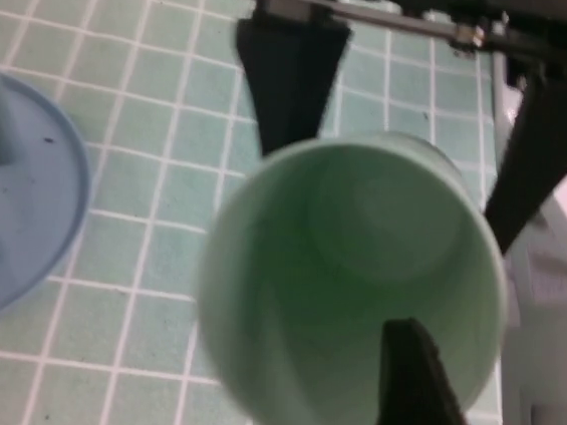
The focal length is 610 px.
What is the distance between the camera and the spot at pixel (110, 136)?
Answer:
40.2 cm
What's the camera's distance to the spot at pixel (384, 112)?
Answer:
46.4 cm
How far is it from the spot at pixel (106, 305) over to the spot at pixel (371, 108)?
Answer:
24.1 cm
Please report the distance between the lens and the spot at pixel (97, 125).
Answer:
40.4 cm
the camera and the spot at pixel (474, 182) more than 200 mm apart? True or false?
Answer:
true
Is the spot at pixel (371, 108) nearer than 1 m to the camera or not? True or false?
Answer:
true
